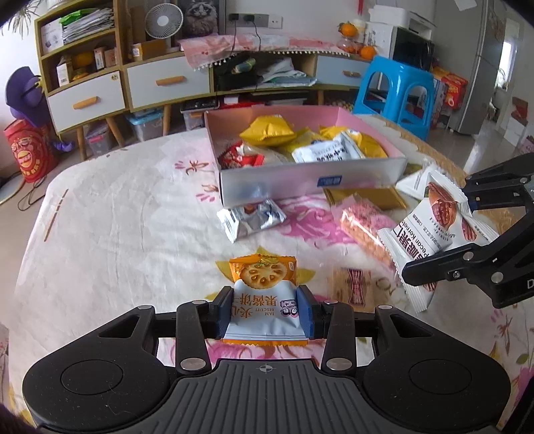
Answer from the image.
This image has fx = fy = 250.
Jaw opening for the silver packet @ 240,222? approximately 1.1 inches
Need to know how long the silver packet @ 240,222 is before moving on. approximately 2.4 inches
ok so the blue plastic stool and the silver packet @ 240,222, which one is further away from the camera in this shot the blue plastic stool
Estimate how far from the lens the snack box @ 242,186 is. approximately 9.9 inches
